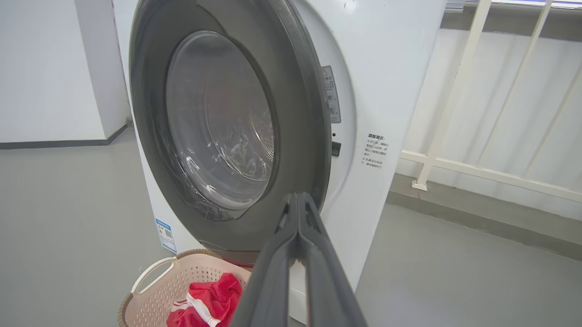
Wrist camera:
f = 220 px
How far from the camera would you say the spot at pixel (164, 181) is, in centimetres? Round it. 51 cm.
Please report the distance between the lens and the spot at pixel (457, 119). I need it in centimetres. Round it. 109 cm.
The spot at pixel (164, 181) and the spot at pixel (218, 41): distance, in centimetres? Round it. 33 cm.
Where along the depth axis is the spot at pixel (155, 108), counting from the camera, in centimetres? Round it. 46 cm.
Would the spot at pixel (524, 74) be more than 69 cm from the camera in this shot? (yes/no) Yes.
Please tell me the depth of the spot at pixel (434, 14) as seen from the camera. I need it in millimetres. 236 mm.
